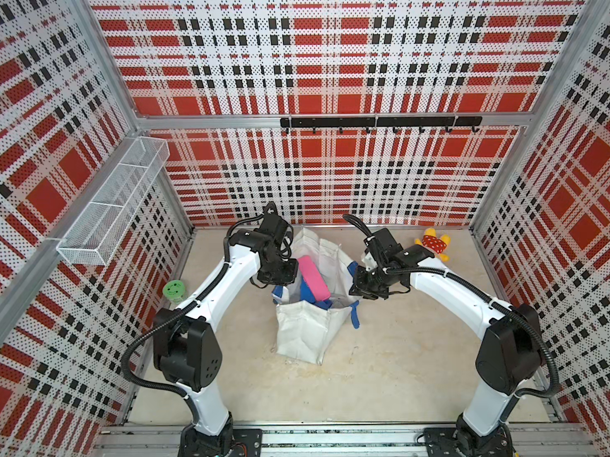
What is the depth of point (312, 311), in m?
0.750
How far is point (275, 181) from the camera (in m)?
1.118
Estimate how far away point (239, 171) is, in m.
1.079
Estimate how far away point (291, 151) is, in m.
1.021
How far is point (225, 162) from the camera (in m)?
1.047
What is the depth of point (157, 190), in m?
1.072
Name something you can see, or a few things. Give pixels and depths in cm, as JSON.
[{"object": "black hook rail", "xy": [388, 124], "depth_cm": 92.6}]
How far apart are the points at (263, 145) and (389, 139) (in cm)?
41.5
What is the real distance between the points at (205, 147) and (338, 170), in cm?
45.4
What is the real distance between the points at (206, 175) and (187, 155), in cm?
9.0
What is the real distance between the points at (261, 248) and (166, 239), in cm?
68.8
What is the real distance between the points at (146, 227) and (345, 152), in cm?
70.3
